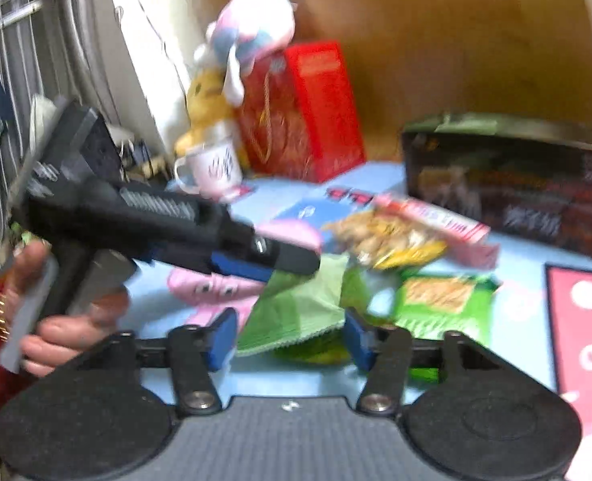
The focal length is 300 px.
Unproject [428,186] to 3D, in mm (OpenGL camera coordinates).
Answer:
(118, 48, -248)

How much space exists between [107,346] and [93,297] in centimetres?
8.8

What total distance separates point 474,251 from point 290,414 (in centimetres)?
18.2

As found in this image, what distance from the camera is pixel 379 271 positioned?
0.692ft

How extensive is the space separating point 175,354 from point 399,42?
422mm

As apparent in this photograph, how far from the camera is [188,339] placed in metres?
0.083

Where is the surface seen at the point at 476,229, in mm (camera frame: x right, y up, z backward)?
(131, 8, -189)

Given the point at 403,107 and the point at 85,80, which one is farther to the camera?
the point at 85,80

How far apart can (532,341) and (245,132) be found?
498 mm

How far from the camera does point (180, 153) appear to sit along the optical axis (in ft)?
1.730

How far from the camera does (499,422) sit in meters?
0.041

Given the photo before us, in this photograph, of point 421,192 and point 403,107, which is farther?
point 403,107

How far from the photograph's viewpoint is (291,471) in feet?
0.121

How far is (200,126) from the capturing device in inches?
20.30

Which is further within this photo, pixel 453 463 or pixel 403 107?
pixel 403 107

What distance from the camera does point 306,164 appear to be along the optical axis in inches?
16.13

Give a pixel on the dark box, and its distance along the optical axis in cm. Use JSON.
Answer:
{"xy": [508, 185], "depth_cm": 18.7}

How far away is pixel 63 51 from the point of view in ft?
3.964
